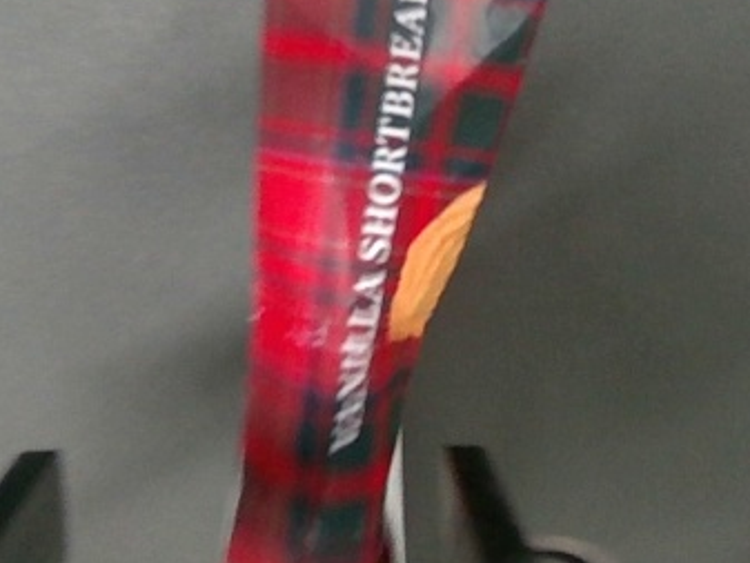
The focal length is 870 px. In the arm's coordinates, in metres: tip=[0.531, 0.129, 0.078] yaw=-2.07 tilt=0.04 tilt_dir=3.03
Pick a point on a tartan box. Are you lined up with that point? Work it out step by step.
Tartan box: at (403, 156)
Spot straight below the gripper: (244, 468)
Error right in the image ≈ 0.025 m
Error up in the image ≈ 0.064 m
Image right, in the arm's axes = (cos(yaw), sin(yaw)) = (cos(-2.07), sin(-2.07)) = (-0.479, -0.878)
Image up, in the arm's axes = (-sin(yaw), cos(yaw)) = (0.878, -0.479)
Move = error right × image right + error up × image up = 0.025 × (-0.479, -0.878) + 0.064 × (0.878, -0.479) = (0.044, -0.053) m
Goal = tip + move = (0.531, 0.129) + (0.044, -0.053) = (0.575, 0.076) m
Length of the move = √(0.044² + (-0.053)²) = 0.069 m
Lined up (within 0.02 m)? 0.069 ≥ 0.02, so no
